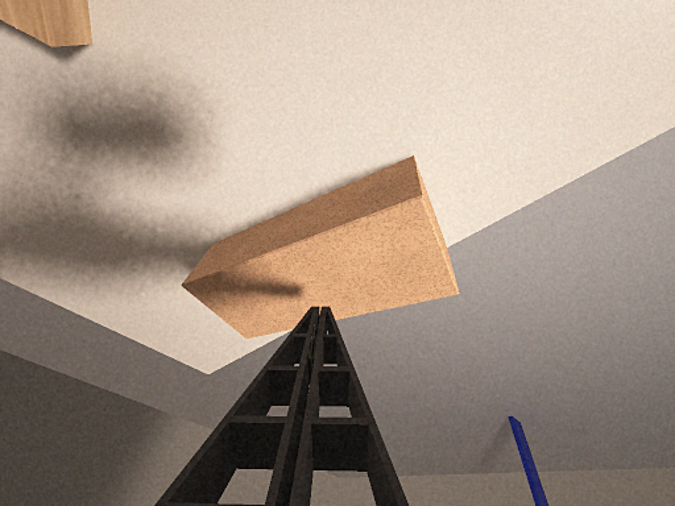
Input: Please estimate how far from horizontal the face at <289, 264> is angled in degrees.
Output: about 0 deg
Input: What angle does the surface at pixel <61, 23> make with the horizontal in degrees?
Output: about 90 deg
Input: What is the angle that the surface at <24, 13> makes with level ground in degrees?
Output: about 0 deg
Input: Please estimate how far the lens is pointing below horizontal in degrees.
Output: about 48 deg
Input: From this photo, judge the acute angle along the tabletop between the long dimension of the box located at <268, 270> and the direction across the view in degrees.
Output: about 29 deg
